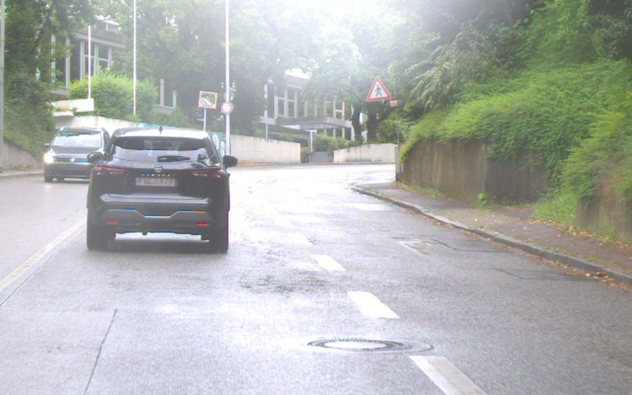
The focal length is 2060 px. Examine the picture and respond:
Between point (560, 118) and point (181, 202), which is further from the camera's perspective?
point (560, 118)

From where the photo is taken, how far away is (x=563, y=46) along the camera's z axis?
4765 cm

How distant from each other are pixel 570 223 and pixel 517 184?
866 cm

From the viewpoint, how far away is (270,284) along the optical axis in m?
21.9

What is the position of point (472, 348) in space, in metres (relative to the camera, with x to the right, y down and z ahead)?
(1.16, 1.12, 15.47)

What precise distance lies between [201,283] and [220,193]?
13.1 ft

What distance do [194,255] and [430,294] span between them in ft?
19.0

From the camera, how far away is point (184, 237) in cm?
2543

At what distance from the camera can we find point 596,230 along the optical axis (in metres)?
31.8

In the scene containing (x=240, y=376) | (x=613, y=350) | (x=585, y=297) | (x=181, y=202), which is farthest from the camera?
(x=181, y=202)

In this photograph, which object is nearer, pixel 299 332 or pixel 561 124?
pixel 299 332

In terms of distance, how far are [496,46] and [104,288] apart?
91.9ft

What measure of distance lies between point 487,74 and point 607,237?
17052 millimetres

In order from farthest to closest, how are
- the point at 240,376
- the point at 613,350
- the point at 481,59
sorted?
the point at 481,59, the point at 613,350, the point at 240,376

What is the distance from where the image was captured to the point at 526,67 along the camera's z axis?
160 feet

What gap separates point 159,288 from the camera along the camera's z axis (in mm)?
20654

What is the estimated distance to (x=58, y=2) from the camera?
78.9m

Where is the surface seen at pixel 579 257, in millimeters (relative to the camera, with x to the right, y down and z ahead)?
(3407, 765, 26988)

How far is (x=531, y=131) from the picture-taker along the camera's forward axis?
42.6 meters

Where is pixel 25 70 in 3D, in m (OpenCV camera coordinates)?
(-11.06, -4.79, 78.25)

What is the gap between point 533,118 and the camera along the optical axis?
4271 cm

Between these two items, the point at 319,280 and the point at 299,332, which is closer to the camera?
the point at 299,332

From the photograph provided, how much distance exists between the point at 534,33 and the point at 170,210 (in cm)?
2416
